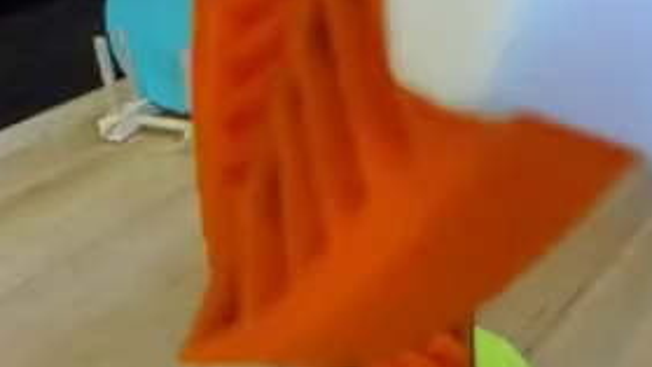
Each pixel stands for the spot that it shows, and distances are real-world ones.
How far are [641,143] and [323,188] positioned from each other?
43 millimetres

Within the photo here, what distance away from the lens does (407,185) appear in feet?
0.338

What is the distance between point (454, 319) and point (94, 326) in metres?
0.383

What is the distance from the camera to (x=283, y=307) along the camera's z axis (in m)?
0.119

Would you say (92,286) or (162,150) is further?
(162,150)

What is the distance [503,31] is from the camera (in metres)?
0.083

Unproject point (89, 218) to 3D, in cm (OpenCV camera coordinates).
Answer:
(-14.4, 2.4, 56.5)

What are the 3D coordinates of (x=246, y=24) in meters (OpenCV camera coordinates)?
(-0.012, -0.025, 0.146)

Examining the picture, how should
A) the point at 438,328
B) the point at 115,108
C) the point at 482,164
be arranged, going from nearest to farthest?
the point at 482,164, the point at 438,328, the point at 115,108

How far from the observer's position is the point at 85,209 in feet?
1.893

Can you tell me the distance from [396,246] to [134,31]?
58.7 centimetres

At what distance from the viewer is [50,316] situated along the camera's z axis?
0.481 metres

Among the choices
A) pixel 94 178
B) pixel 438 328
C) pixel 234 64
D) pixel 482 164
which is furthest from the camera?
pixel 94 178

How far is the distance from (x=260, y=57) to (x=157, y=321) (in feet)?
1.137

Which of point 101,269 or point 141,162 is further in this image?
point 141,162

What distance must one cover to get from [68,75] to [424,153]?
9.835 feet

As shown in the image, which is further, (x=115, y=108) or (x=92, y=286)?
(x=115, y=108)

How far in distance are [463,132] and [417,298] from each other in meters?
0.027

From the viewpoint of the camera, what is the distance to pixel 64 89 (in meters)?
2.871

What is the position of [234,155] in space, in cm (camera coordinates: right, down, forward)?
(-1.4, -0.4, 14.1)

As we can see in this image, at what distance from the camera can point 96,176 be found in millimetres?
613

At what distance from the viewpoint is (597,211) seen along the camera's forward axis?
1.716ft

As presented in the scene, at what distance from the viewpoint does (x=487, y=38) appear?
0.275ft
